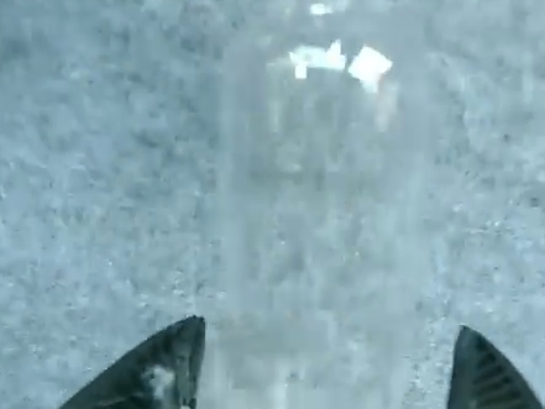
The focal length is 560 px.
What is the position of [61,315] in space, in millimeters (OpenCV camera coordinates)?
(-63, 33, 163)

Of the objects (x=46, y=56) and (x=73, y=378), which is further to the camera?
(x=73, y=378)

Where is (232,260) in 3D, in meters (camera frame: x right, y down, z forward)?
(-0.012, 0.016, 0.162)

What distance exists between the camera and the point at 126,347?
0.548 ft

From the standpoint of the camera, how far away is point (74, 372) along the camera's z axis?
168 millimetres

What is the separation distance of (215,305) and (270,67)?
0.070 m

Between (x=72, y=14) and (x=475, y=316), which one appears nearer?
(x=72, y=14)

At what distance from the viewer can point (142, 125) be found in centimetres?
15.2

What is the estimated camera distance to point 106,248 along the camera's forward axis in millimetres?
159

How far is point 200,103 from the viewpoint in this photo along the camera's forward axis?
151mm

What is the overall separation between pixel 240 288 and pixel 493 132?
0.276ft

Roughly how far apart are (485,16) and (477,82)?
0.017 m

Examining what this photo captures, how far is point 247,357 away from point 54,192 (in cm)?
7.5

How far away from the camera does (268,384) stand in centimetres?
17.2

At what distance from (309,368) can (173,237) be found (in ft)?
0.194

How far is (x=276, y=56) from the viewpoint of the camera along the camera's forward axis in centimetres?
15.0

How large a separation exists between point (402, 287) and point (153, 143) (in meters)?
0.084

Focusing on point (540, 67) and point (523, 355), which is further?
point (523, 355)

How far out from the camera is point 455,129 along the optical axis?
6.16 inches

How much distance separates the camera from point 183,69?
149 mm

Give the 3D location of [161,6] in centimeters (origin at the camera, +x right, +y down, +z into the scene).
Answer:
(-2.9, -5.1, 14.5)
